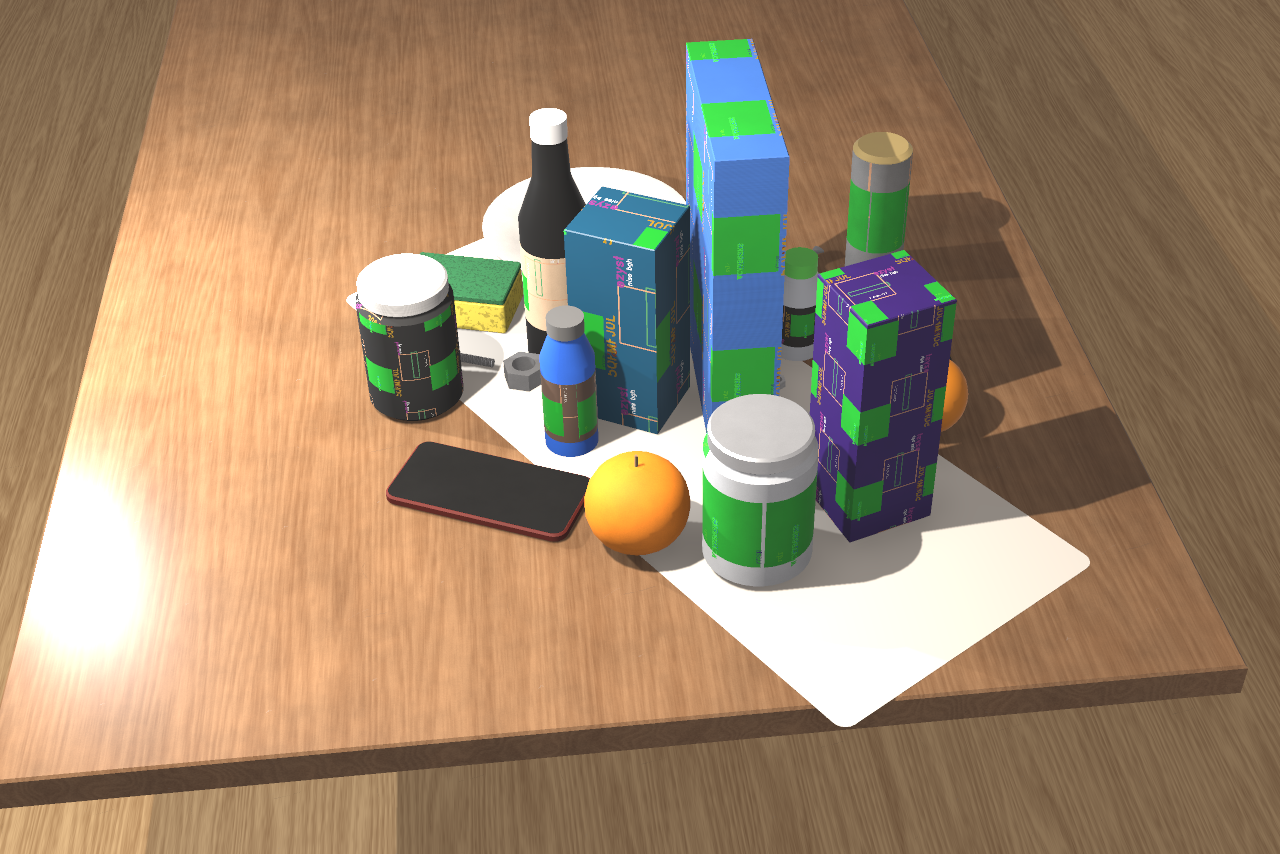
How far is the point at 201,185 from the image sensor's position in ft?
5.636

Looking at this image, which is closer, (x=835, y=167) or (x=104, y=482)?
(x=104, y=482)

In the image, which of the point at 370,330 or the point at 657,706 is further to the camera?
the point at 370,330

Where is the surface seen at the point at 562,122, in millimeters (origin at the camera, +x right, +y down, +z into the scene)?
(-62, -242, 1336)

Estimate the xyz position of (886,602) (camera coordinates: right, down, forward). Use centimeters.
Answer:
(18.2, 13.0, 124.0)

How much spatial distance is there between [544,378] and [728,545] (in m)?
0.216

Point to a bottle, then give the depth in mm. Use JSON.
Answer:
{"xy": [799, 304], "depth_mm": 1431}

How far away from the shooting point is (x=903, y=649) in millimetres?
1204

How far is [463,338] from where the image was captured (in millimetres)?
1505

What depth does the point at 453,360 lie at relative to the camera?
1397mm

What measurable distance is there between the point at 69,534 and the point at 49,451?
54.18 inches

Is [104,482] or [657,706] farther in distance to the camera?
[104,482]

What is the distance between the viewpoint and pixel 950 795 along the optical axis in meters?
2.063

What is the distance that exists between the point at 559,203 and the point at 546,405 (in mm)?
166

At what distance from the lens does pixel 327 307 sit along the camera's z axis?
1.546 metres

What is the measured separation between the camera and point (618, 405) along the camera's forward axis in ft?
4.569

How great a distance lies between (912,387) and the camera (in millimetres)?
1215

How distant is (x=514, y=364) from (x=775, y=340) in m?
0.265
